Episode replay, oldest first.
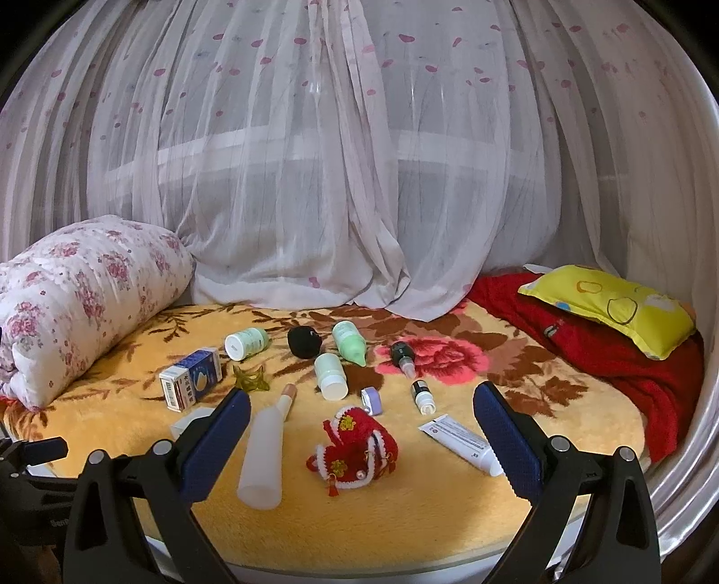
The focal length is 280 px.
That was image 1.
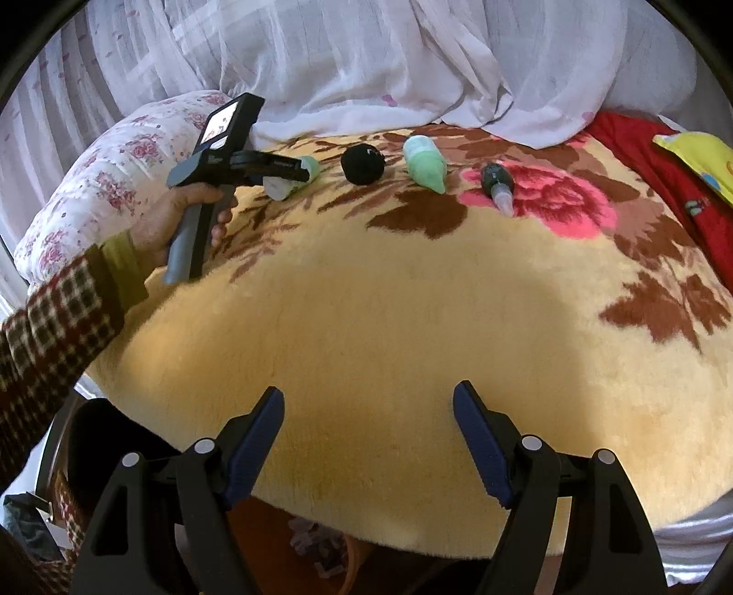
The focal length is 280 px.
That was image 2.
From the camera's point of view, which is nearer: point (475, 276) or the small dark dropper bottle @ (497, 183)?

point (475, 276)

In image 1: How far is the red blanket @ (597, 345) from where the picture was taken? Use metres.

approx. 0.349m

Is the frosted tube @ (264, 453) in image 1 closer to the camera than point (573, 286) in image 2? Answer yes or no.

no

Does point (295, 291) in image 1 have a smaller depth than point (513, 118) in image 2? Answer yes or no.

no

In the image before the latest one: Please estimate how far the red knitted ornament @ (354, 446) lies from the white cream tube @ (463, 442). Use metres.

approx. 0.098m

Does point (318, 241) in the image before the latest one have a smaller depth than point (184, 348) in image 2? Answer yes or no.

no

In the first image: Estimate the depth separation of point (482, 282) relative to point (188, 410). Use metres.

approx. 0.412m

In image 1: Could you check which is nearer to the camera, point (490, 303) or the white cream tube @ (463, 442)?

the white cream tube @ (463, 442)

